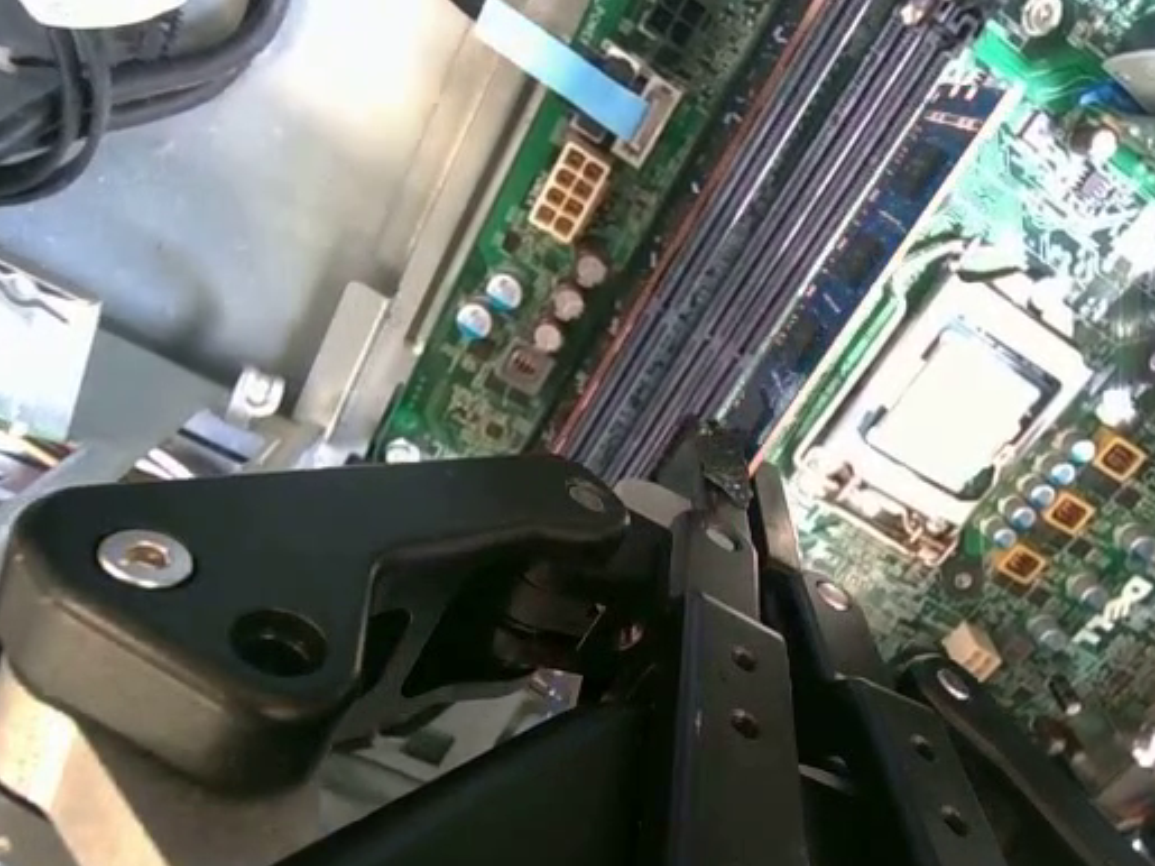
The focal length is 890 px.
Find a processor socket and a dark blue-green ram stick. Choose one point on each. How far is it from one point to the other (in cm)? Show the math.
Processor socket: pixel (954, 404), depth ~ 21.8 cm
Dark blue-green ram stick: pixel (880, 232), depth ~ 19.9 cm
Gap in the image plane ~ 4.2 cm
Depth gap = 21.8 - 19.9 = 1.9 cm
Total distance = sqrt(gap in the image plane**2 + depth gap**2) = sqrt(4.2**2 + 1.9**2) = 4.6 cm
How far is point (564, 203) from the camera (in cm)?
18.6
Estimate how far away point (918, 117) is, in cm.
18.7
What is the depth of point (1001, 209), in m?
0.200
